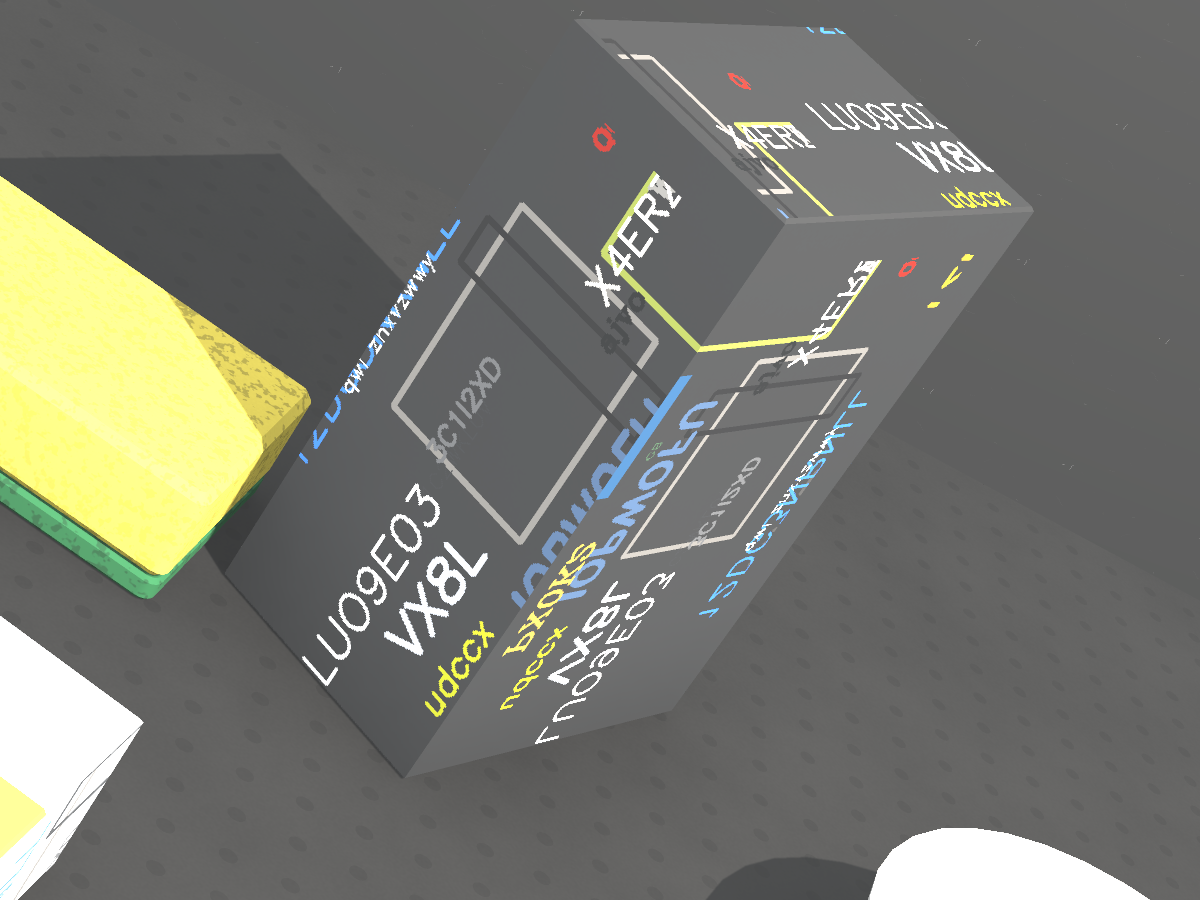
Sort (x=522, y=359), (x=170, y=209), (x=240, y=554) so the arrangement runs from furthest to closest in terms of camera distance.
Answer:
(x=170, y=209)
(x=240, y=554)
(x=522, y=359)

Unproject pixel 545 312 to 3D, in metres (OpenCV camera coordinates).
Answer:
(-0.011, -0.028, 0.685)

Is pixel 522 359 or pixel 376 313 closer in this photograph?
pixel 522 359

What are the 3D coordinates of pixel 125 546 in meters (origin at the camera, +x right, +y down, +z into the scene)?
(-0.099, 0.020, 0.712)

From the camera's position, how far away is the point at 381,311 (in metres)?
0.877

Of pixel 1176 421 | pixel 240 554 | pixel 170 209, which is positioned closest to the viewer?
pixel 240 554

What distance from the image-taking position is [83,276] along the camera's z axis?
2.454 ft

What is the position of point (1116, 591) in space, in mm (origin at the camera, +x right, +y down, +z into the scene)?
(149, 41, 985)

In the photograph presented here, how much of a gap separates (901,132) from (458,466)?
0.119 m

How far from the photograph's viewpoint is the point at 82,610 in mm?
703

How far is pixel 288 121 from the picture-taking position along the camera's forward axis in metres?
0.936

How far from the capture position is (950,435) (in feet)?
3.926

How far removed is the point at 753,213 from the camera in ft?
2.146

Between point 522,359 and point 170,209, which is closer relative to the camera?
point 522,359

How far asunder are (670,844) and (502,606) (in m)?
0.086

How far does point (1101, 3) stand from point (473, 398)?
0.479m

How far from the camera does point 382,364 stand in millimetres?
710

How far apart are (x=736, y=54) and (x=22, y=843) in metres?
0.233

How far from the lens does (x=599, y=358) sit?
0.678m

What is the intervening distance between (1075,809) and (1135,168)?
33.9 cm

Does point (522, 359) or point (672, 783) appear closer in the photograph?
point (522, 359)

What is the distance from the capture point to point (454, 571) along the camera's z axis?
27.70 inches

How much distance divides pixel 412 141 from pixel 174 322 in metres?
0.401
